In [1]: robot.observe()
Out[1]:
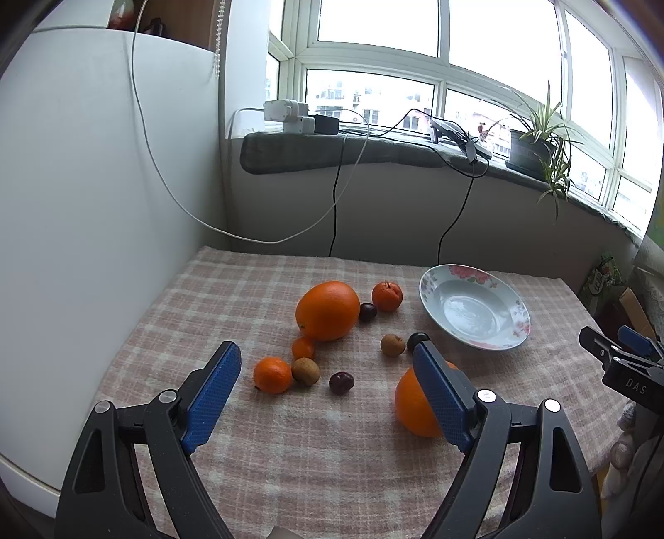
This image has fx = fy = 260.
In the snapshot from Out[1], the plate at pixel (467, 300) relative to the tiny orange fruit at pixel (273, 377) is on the right.
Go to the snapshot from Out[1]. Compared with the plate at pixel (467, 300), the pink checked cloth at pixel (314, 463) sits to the left in the photo.
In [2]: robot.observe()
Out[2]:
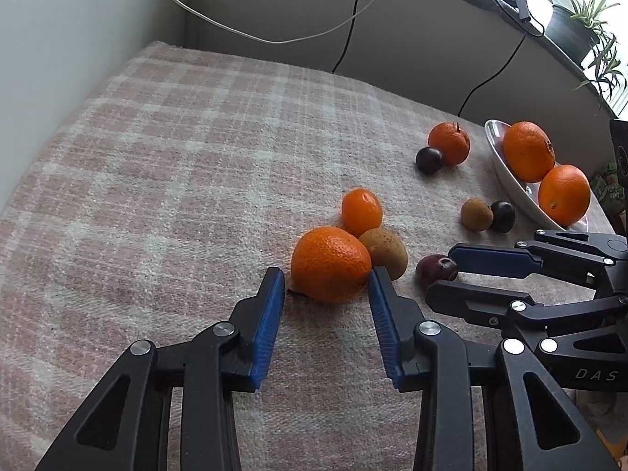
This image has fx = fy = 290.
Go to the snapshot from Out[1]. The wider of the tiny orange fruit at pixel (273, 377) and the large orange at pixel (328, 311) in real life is the large orange.
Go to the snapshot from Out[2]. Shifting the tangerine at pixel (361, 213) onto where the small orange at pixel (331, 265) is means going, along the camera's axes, 0.018 metres to the left, 0.020 metres down and 0.046 metres back.
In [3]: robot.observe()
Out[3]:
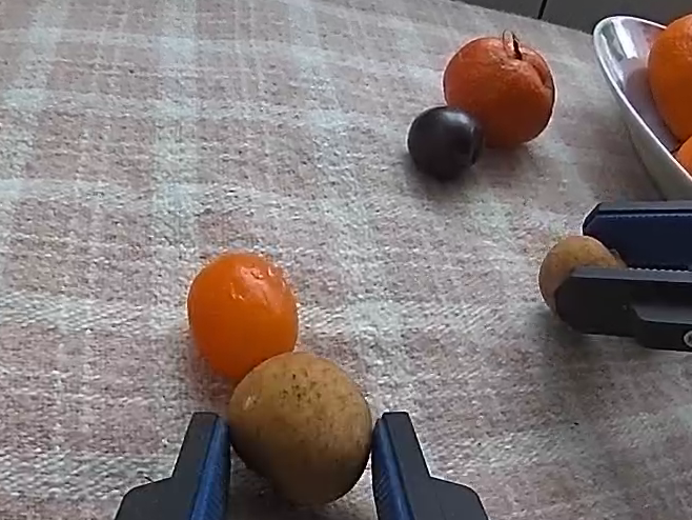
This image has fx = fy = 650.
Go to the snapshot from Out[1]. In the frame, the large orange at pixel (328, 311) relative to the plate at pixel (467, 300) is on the left.
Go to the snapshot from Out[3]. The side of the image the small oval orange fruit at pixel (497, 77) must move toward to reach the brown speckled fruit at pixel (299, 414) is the left.
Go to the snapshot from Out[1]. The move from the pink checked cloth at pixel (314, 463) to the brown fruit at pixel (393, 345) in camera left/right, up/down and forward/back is 0.083 metres to the right, 0.081 metres up and 0.095 metres forward.
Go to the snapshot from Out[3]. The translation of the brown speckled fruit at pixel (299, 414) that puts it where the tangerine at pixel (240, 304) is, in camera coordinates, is 0.013 metres to the left, 0.018 metres up and 0.022 metres forward.
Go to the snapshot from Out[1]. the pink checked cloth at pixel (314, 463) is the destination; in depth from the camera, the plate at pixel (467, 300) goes closer
